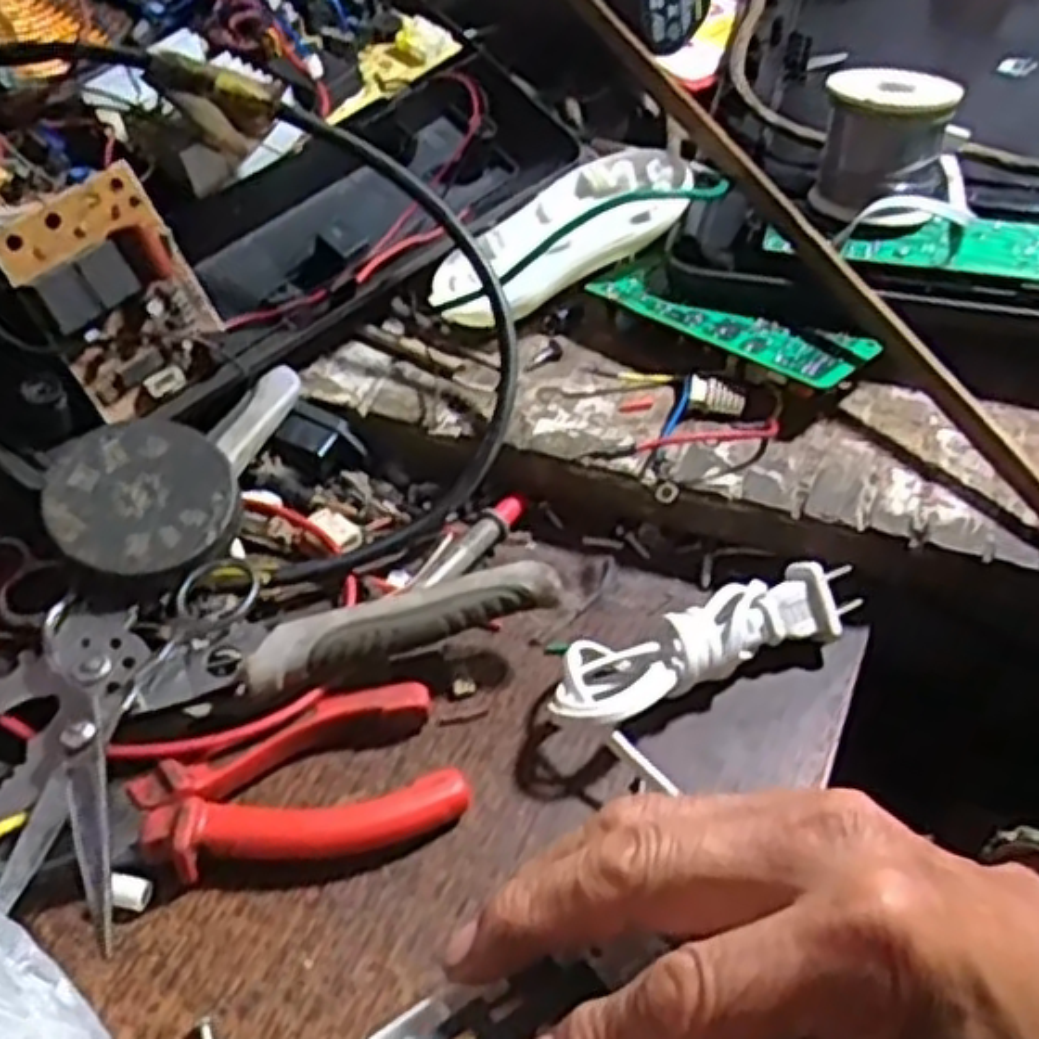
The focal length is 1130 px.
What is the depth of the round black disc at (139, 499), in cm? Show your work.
Opposite edges: (39, 500), (240, 500)
Physical size ≈ 6.4 cm
Size in pixels = 240 - 39 = 201 px
Depth = focal length * physical size / size in pixels = 1130 * 6.4 / 201 = 36.0 cm
